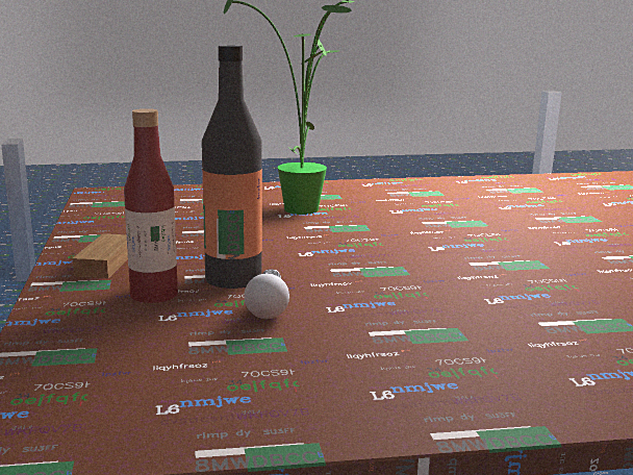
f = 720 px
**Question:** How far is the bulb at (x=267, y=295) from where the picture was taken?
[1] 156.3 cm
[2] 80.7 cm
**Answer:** 2

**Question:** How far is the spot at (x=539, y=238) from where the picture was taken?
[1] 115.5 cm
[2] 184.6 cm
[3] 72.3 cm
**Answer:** 1

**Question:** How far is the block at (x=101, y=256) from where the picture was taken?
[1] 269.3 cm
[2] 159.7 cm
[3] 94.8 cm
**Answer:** 3

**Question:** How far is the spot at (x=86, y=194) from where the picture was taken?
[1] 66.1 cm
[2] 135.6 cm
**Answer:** 2

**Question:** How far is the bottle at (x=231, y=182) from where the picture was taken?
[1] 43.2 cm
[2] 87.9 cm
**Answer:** 2

